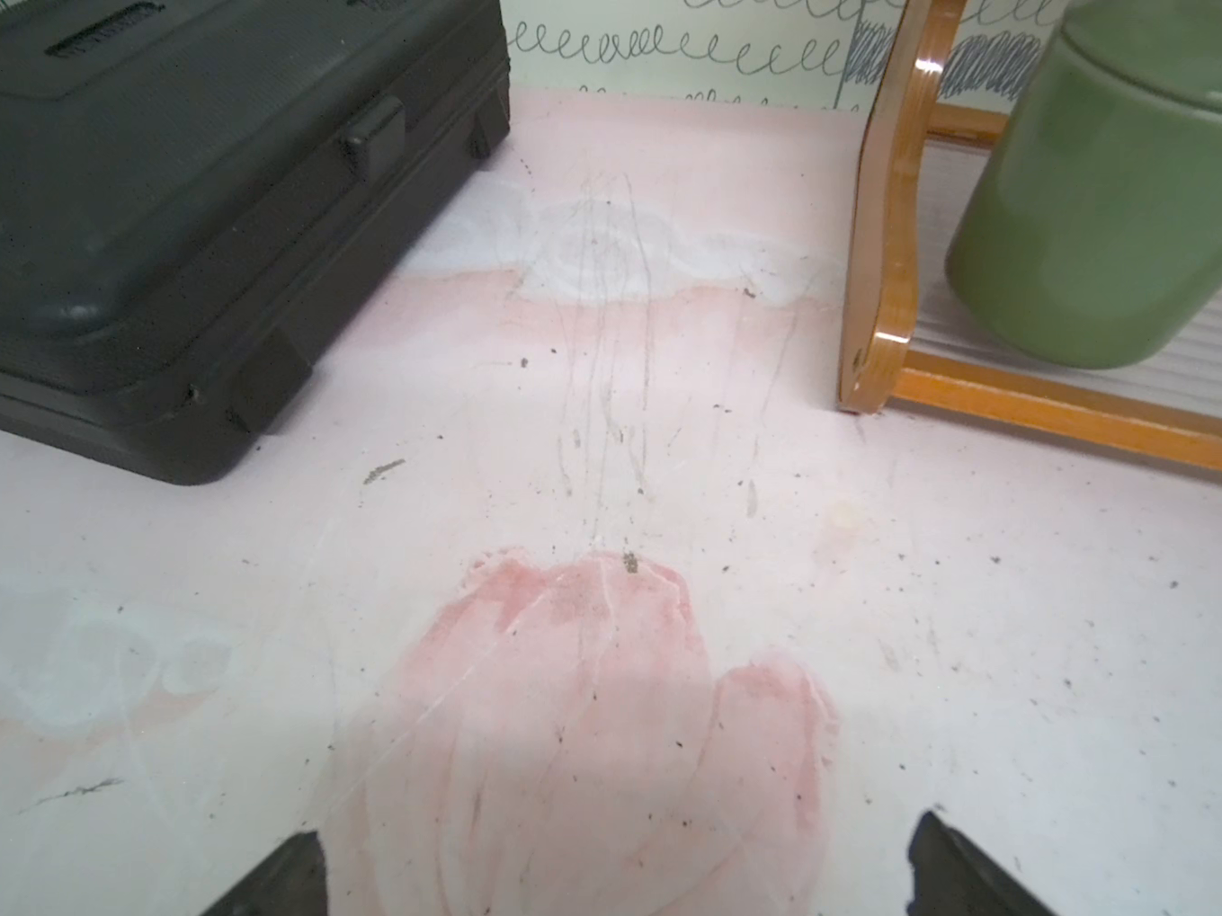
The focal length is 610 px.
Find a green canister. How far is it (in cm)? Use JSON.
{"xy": [1189, 114], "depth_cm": 13.9}
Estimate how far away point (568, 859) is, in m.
0.133
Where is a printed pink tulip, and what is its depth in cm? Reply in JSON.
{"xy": [595, 792], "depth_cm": 14.1}
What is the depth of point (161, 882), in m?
0.128
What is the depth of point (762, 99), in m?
0.355
